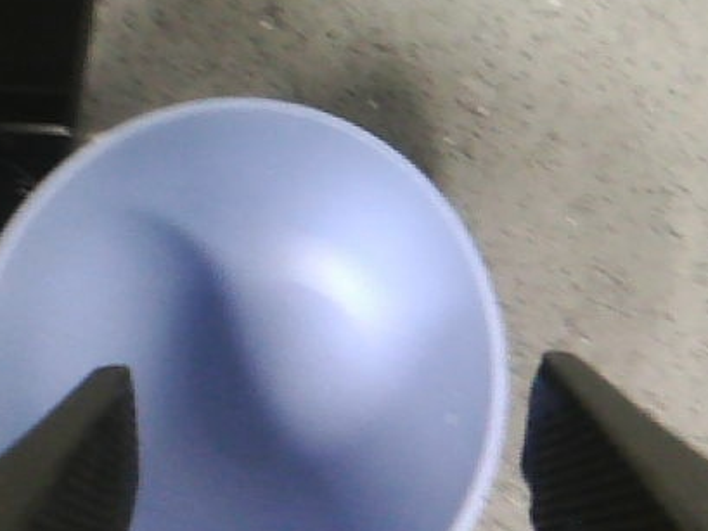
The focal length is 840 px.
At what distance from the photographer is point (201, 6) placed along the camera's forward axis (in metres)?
0.33

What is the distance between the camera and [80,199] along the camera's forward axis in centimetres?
25.3

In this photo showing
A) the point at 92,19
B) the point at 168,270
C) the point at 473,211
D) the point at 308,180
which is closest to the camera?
the point at 308,180

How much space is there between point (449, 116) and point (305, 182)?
0.264 feet

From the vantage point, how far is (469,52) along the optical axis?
1.037 ft

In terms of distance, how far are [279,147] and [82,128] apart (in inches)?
4.69

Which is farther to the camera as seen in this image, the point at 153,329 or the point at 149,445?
the point at 153,329

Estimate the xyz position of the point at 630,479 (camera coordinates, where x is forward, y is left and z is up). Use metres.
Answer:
(0.086, -0.027, -0.021)

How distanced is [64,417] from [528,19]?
0.26 meters

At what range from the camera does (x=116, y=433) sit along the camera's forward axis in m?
0.10

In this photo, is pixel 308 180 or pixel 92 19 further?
pixel 92 19

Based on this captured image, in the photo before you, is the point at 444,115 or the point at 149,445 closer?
the point at 149,445

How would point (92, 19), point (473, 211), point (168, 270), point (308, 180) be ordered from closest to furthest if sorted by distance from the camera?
point (308, 180) < point (168, 270) < point (473, 211) < point (92, 19)

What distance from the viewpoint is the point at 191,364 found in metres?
0.29

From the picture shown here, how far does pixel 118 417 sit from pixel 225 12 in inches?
10.15

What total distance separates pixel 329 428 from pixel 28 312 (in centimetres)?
10.3

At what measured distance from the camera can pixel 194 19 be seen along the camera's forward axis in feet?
1.09

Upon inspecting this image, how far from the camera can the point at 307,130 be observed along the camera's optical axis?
241 mm

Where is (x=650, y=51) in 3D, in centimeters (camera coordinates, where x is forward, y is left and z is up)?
(30.8, -10.8, 7.9)

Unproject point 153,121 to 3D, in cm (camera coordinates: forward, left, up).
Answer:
(24.4, 5.9, 4.2)

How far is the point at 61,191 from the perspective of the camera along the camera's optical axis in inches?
9.71

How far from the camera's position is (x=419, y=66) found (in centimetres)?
31.8

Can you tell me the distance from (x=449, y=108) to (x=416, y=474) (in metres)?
0.13
